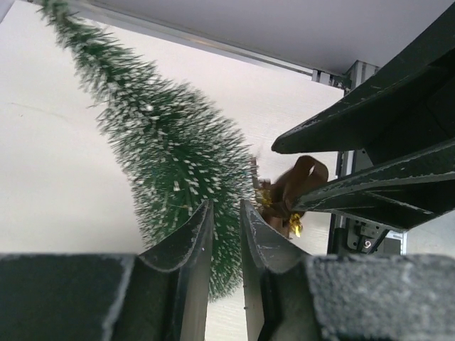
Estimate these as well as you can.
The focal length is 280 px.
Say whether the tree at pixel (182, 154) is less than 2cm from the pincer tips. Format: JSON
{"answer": false}
